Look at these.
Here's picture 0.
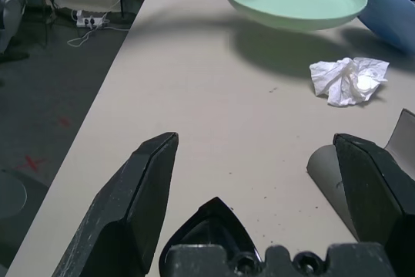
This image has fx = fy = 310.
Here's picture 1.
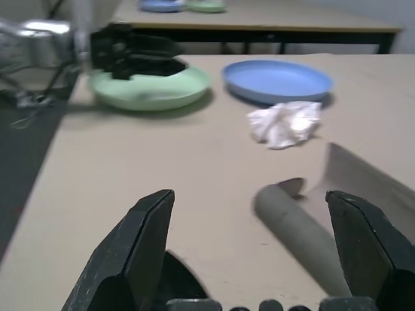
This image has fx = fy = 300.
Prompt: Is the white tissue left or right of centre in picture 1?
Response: right

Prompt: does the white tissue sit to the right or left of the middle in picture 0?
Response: right

